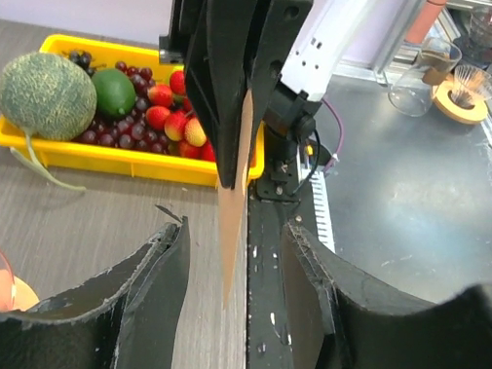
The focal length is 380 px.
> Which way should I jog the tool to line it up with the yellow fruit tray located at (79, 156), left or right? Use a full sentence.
Relative to the gripper, the yellow fruit tray located at (79, 156) is on the left.
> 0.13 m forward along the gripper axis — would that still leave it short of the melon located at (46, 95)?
yep
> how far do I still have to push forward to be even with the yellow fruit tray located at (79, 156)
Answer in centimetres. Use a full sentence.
In the pointing direction, the distance still to close between the jaws and the yellow fruit tray located at (79, 156) is 29.1 cm.
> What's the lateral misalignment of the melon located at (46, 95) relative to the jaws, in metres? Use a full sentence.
Relative to the jaws, the side-to-side position of the melon located at (46, 95) is 0.234 m to the left.
